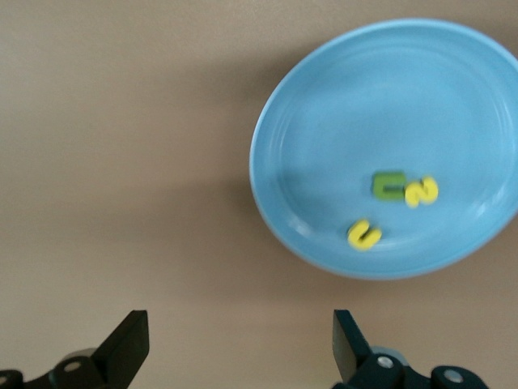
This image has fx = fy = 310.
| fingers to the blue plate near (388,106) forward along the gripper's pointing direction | 0.069 m |
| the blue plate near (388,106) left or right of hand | right |
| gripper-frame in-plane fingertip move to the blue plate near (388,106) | right by 0.101 m and up by 0.122 m |
